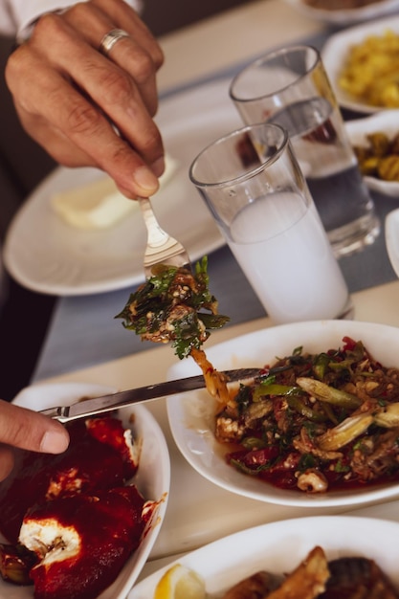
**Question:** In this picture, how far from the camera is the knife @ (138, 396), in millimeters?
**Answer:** Depth: 616 mm.

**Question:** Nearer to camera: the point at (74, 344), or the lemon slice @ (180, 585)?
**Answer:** The lemon slice @ (180, 585) is nearer.

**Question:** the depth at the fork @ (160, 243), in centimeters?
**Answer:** Approximately 67 cm.

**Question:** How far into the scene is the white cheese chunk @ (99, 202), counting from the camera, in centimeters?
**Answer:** Roughly 90 cm from the viewpoint.

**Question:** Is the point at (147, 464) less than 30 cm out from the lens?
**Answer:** no

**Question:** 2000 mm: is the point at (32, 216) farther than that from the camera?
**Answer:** no

